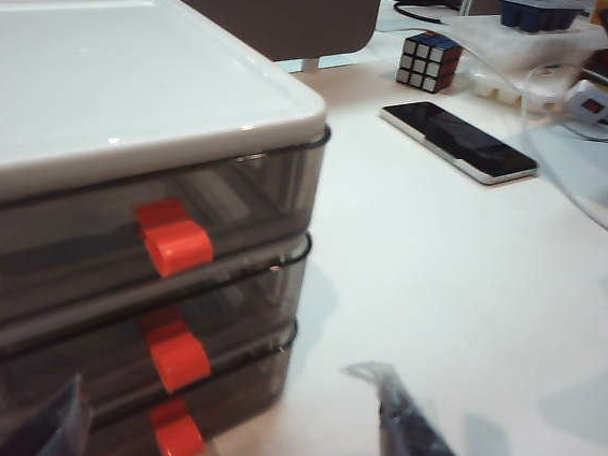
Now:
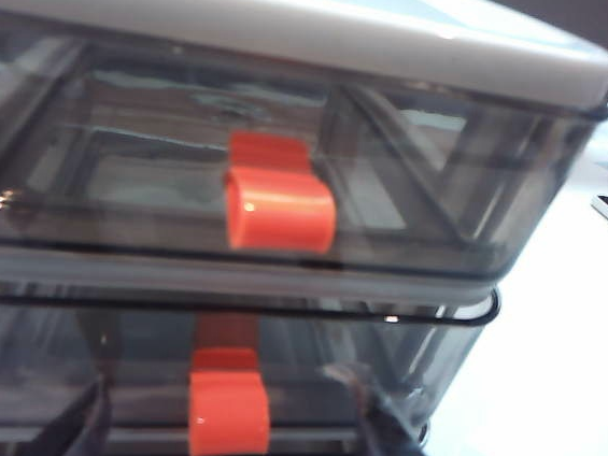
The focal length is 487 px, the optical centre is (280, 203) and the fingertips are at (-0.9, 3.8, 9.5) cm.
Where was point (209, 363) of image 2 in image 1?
[159, 337]
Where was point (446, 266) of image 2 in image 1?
[277, 233]
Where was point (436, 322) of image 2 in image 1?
[283, 263]
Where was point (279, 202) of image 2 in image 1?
[180, 243]
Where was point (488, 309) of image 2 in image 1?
[306, 246]
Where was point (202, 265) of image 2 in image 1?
[143, 284]
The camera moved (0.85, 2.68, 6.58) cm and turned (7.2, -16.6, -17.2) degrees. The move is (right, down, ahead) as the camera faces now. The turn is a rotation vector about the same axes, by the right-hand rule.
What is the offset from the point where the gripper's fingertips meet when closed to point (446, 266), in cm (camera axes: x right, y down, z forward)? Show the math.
In image 1: (277, 233)
Lens distortion: small
With the camera's turn undone = (277, 233) rotated by (-7.2, 16.6, 17.2) degrees = (402, 317)
Parallax in y = 317 − 266 = 51 px
Pixels from centre = 317 − 203 = 114 px
Depth = (focal length × move down − pixels from centre × move ahead) ÷ parallax = (487 × 2.68 − 114 × 6.58) ÷ 51 = (1305.16 − 750.12) ÷ 51 = 555.04 ÷ 51 = 10.9 cm
Right of the camera = (x − centre x) × depth ÷ focal length = (446 − 280) × 10.9 ÷ 487 = 3.7 cm
Down from the camera = (y − centre y) × depth ÷ focal length = (266 − 203) × 10.9 ÷ 487 = 1.4 cm
From the fingertips = (right, down, depth) − fingertips = (3.7, 1.4, 10.9) − (-0.9, 3.8, 9.5) = (4.6, -2.4, 1.4) cm
Is that point where the fingertips would close? no
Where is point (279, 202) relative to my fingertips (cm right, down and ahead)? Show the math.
In image 1: (180, 243)
Lens distortion: small
With the camera's turn undone = (180, 243) rotated by (-7.2, 16.6, 17.2) degrees = (304, 293)
Parallax in y = 293 − 202 = 91 px
Pixels from centre = 293 − 203 = 90 px
Depth = (focal length × move down − pixels from centre × move ahead) ÷ parallax = (487 × 2.68 − 90 × 6.58) ÷ 91 = (1305.16 − 592.2) ÷ 91 = 712.96 ÷ 91 = 7.8 cm
Right of the camera = (x − centre x) × depth ÷ focal length = (279 − 280) × 7.8 ÷ 487 = 0.0 cm
Down from the camera = (y − centre y) × depth ÷ focal length = (202 − 203) × 7.8 ÷ 487 = 0.0 cm
From the fingertips = (right, down, depth) − fingertips = (0.0, 0.0, 7.8) − (-0.9, 3.8, 9.5) = (0.9, -3.8, -1.7) cm
Is that point where the fingertips would close? no
